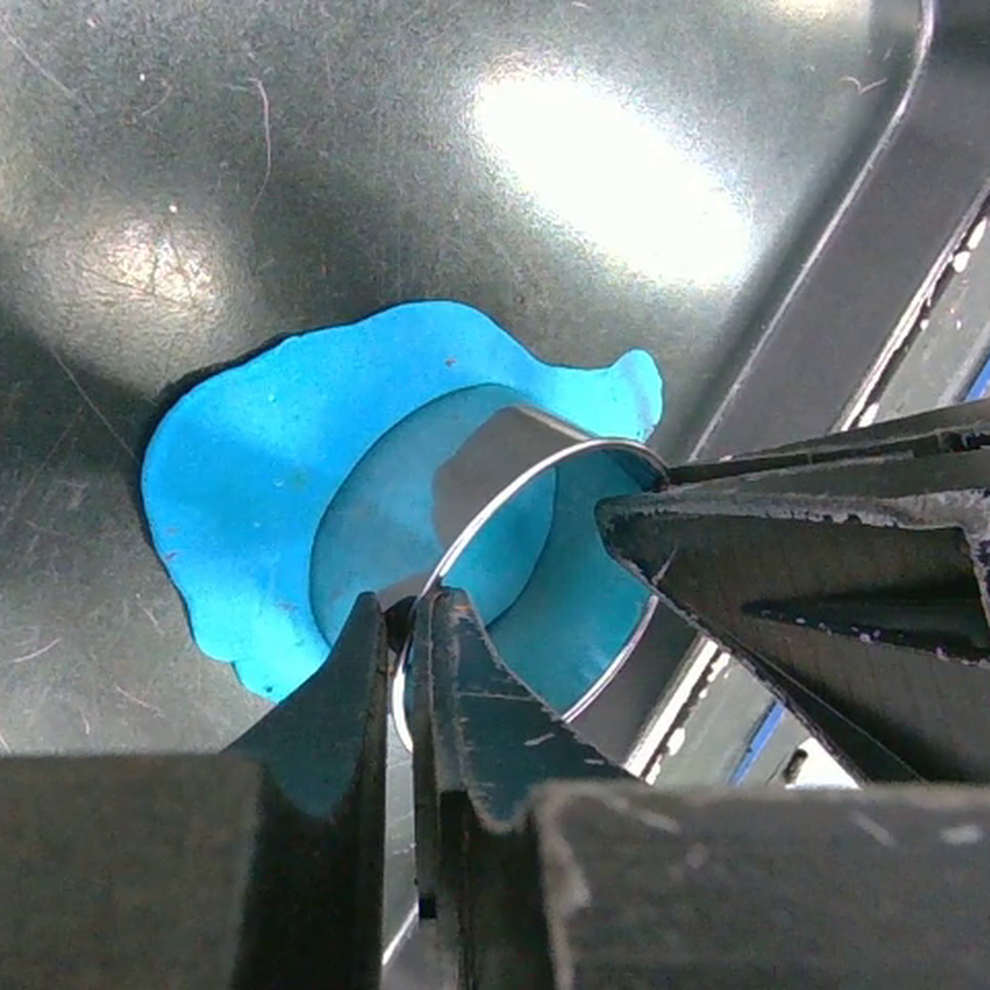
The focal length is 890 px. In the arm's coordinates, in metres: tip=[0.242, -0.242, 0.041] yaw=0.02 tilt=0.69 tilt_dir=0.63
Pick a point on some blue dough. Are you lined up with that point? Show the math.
Blue dough: pixel (265, 434)
Where the gripper would land, going straight down: (369, 569)
Offset right in the picture ≈ -0.012 m
Offset up in the picture ≈ 0.025 m
Picture right, in the arm's axes = (cos(yaw), sin(yaw)) = (cos(0.02), sin(0.02)) = (1.000, 0.020)
Picture up, in the arm's axes = (-sin(yaw), cos(yaw)) = (-0.020, 1.000)
Move = offset right × picture right + offset up × picture up = -0.012 × (1.000, 0.020) + 0.025 × (-0.020, 1.000) = (-0.013, 0.025) m
Goal = tip + move = (0.242, -0.242) + (-0.013, 0.025) = (0.229, -0.217) m
Distance to move = √((-0.013)² + 0.025²) = 0.028 m
Lined up (within 0.02 m)? 0.028 ≥ 0.02, so no
